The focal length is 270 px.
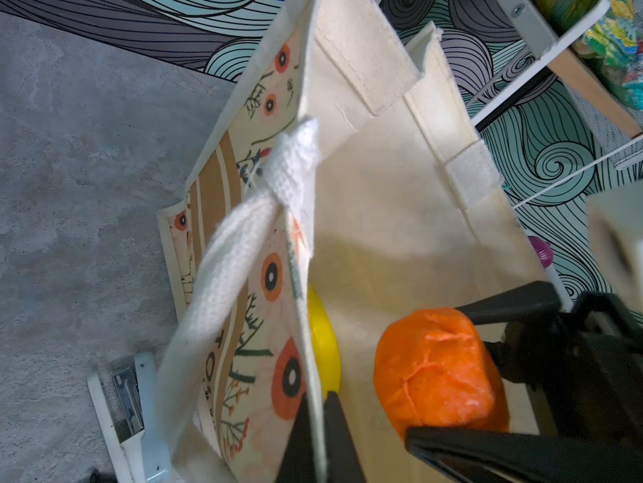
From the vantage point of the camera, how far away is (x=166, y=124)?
399 millimetres

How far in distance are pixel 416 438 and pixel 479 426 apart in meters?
0.03

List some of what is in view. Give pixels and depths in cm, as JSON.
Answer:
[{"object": "grocery bag", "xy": [387, 217], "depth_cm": 25.1}]

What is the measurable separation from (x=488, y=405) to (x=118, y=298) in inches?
13.19

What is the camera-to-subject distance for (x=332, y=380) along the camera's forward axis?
0.952ft

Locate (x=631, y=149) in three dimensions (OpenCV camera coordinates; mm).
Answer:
(654, -181, 584)

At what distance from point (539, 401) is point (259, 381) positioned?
166 millimetres

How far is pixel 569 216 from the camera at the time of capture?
0.68m

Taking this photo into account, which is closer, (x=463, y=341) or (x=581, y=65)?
(x=463, y=341)

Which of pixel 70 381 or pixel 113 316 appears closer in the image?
pixel 70 381

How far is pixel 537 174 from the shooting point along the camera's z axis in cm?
73.1

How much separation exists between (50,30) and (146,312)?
39.4 cm

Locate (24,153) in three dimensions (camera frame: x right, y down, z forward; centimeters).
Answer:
(-33.0, -9.2, 29.4)

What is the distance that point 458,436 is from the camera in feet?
0.39

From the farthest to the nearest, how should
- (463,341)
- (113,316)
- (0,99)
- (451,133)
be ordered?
(0,99) → (113,316) → (451,133) → (463,341)

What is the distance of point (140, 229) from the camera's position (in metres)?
0.32

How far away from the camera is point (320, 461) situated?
0.206 ft

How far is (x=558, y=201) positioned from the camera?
0.69m
